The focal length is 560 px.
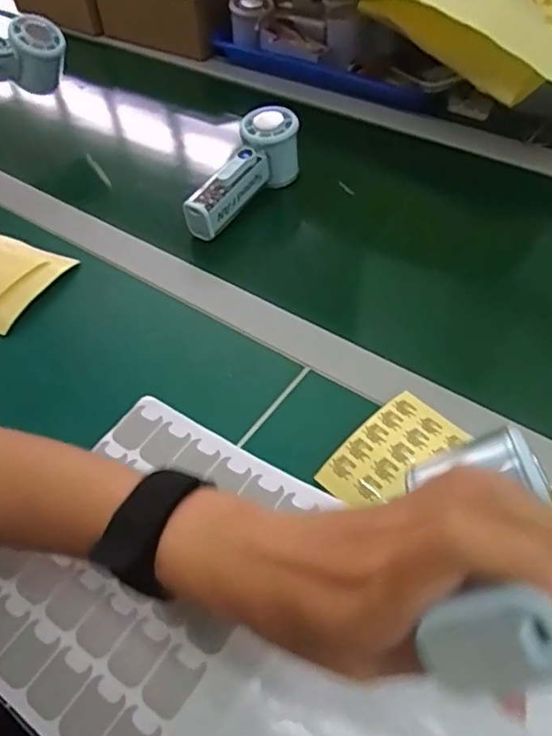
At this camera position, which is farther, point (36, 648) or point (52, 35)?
point (52, 35)

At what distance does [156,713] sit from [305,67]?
2.315 feet

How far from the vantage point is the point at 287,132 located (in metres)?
0.570

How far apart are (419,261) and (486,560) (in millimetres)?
607

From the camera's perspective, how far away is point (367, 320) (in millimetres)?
769

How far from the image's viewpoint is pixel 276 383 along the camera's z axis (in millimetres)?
441

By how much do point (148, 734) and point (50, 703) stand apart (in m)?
0.059

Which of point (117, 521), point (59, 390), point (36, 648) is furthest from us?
point (59, 390)

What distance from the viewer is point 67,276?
0.523m

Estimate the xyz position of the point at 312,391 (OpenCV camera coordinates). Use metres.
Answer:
(0.028, 0.019, 0.430)

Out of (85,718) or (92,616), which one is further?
(92,616)

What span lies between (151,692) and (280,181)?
0.483 m

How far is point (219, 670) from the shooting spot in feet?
0.953

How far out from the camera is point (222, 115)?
76.0cm

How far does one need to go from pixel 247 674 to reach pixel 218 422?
0.190m

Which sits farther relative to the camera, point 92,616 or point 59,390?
point 59,390

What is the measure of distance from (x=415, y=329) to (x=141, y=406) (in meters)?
0.451

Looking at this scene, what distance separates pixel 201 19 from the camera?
2.504ft

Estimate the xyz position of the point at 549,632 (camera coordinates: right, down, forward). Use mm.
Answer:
(77, 74, 155)

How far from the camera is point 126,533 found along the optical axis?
0.244 m

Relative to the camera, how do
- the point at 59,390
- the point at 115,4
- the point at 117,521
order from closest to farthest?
the point at 117,521 → the point at 59,390 → the point at 115,4

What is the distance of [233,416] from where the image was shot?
1.411 feet

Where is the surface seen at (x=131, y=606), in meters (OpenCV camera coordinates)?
(-0.085, 0.140, 0.321)
